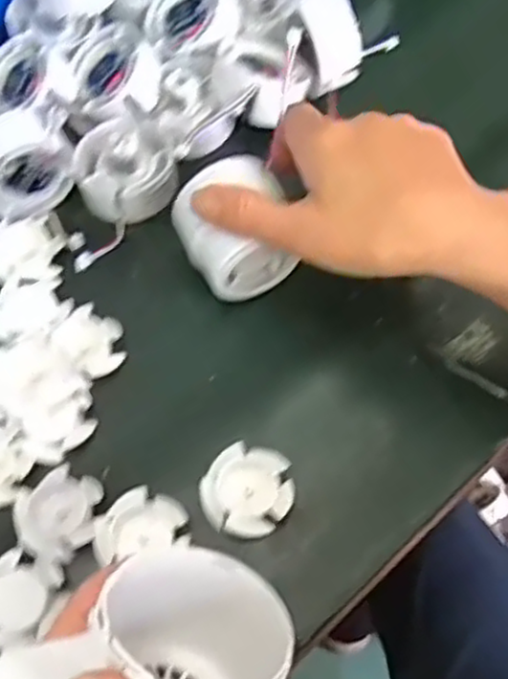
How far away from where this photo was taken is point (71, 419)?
0.340m

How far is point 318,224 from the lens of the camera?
1.043 ft

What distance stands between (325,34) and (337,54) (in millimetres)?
12

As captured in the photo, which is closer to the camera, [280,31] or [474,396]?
[474,396]

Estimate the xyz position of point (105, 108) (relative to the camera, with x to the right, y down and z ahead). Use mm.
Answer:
(-84, -129, 410)

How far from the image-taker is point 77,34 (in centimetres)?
44.7

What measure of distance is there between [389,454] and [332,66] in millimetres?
220

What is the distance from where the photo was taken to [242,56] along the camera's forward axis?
41.7 cm

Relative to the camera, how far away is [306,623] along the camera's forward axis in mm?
309

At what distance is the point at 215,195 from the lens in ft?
1.092

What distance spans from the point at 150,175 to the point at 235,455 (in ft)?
0.549

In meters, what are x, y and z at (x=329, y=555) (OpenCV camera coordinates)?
(0.035, 0.100, 0.325)

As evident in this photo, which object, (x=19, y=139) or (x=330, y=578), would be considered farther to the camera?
(x=19, y=139)

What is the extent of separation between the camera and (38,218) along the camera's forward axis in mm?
396

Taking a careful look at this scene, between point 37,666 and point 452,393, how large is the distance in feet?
0.799

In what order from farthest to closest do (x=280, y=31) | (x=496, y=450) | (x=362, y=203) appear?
1. (x=280, y=31)
2. (x=496, y=450)
3. (x=362, y=203)

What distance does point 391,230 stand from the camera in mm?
304

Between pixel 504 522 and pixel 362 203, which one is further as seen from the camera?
pixel 504 522

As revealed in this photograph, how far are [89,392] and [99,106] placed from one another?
16.9cm

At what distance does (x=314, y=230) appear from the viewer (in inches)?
12.56

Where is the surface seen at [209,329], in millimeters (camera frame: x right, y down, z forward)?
(-24, -5, 393)

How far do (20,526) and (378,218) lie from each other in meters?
0.209

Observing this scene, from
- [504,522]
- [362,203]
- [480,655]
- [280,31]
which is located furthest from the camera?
[504,522]
